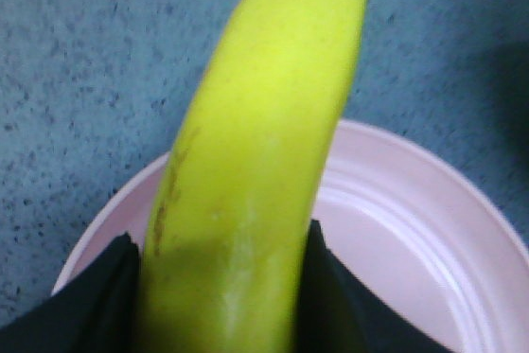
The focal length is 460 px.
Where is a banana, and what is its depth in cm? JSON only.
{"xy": [229, 220], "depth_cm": 9.8}
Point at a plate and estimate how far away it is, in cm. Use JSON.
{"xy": [418, 234], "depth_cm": 19.7}
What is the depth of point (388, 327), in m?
0.082
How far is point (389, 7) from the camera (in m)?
0.248
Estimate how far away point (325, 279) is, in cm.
10.1
